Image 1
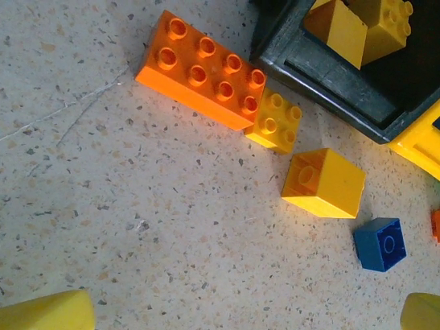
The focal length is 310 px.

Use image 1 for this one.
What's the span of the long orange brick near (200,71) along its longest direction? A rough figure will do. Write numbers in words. Six centimetres
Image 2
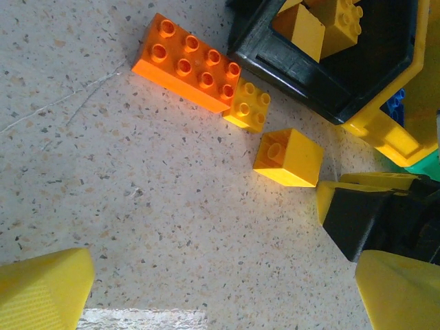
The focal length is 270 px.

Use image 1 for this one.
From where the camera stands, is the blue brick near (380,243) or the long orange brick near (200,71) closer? The long orange brick
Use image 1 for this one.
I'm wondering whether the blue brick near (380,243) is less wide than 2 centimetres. No
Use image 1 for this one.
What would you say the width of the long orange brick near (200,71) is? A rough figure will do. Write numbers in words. Three centimetres
